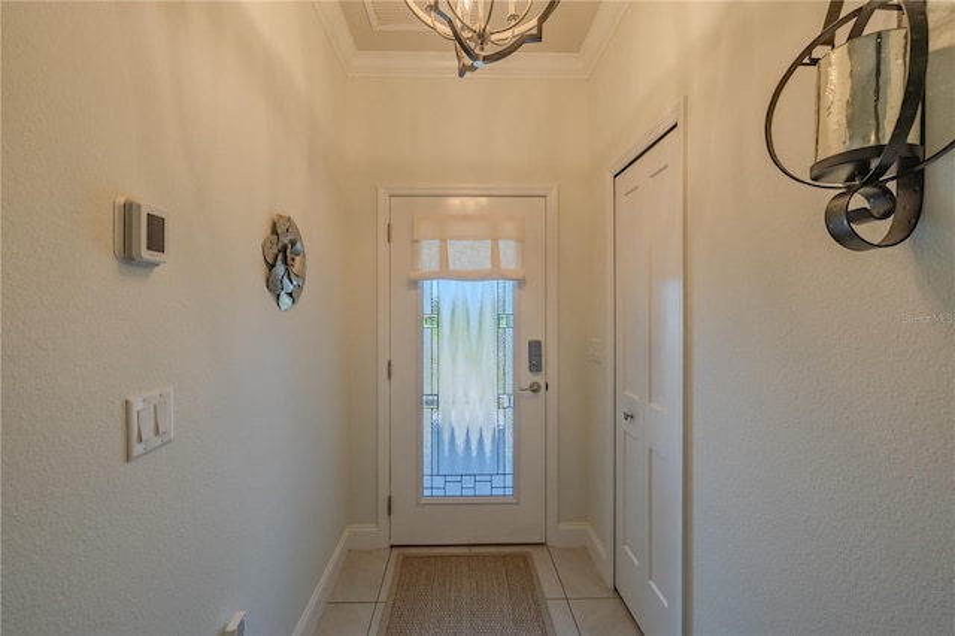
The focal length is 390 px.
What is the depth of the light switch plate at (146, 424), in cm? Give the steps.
Opposite edges: (171, 387), (128, 461)
Actual size ~ 17.4 cm
Size in pixels = sqrt((171 - 128)**2 + (461 - 387)**2) = 86 px
Distance from the camera = focal length * actual size / size in pixels = 390 * 17.4 / 86 = 78.9 cm
